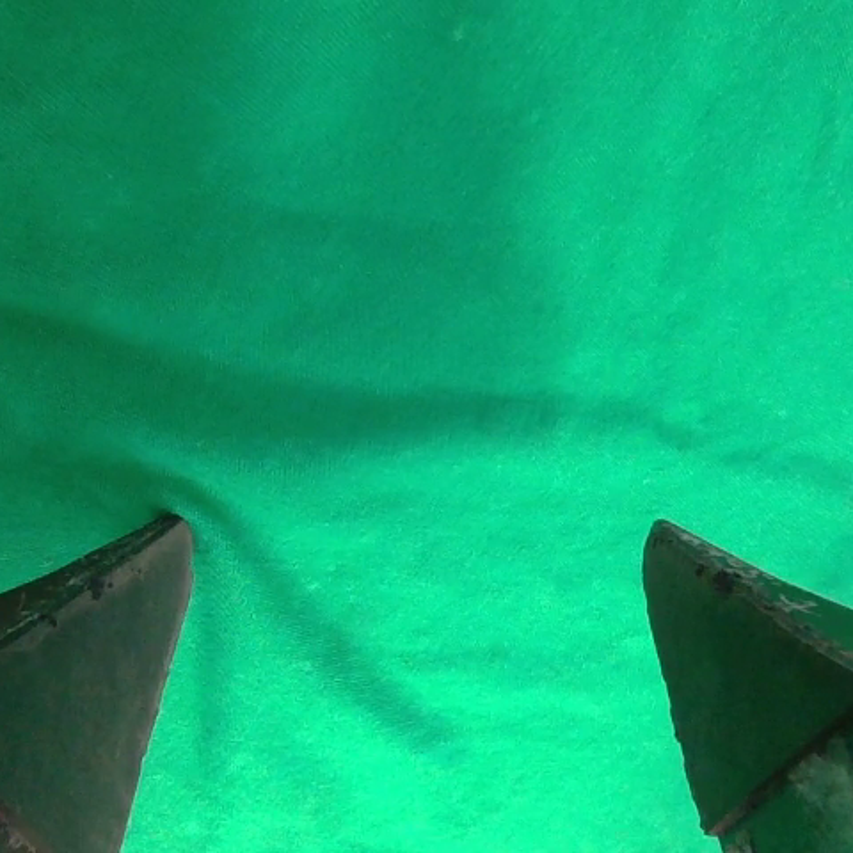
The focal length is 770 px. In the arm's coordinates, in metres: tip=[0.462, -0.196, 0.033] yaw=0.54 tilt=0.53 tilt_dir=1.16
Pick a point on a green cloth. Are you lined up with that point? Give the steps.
Green cloth: at (429, 285)
Spot straight below the gripper: (368, 473)
Offset right in the picture ≈ 0.015 m
Offset up in the picture ≈ 0.040 m
Picture right, in the arm's axes = (cos(yaw), sin(yaw)) = (cos(0.54), sin(0.54)) = (0.858, 0.514)
Picture up, in the arm's axes = (-sin(yaw), cos(yaw)) = (-0.514, 0.858)
Move = offset right × picture right + offset up × picture up = 0.015 × (0.858, 0.514) + 0.040 × (-0.514, 0.858) = (-0.008, 0.042) m
Goal = tip + move = (0.462, -0.196) + (-0.008, 0.042) = (0.454, -0.154) m
Distance to move = √((-0.008)² + 0.042²) = 0.043 m
Lined up (within 0.02 m)? 0.043 ≥ 0.02, so no
